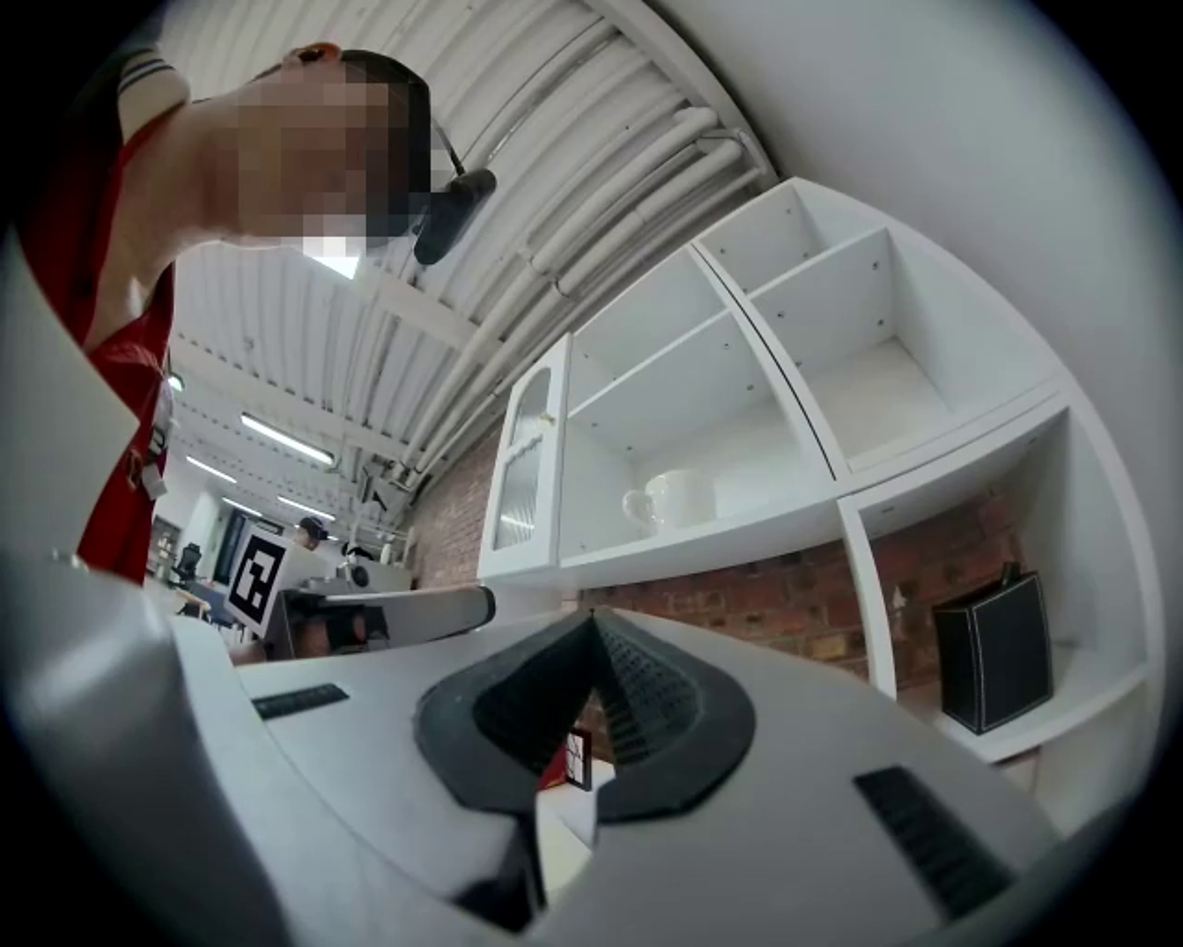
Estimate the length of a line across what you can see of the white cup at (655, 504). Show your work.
Actual span ≈ 12.5 cm
Endpoints: (624, 512), (711, 490)
Span in the image = √((711 - 624)² + (512 - 490)²) = 90 px
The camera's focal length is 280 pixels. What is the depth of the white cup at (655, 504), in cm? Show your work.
Distance from the camera = focal length · actual span / span in the image = 280 · 12.5 / 90 = 38.9 cm
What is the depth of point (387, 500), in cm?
296.4
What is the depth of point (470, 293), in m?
1.520
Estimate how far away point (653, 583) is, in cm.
64.9
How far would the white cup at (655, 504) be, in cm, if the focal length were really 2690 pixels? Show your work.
Distance from the camera = focal length · actual span / span in the image = 2690 · 12.5 / 90 = 373.6 cm
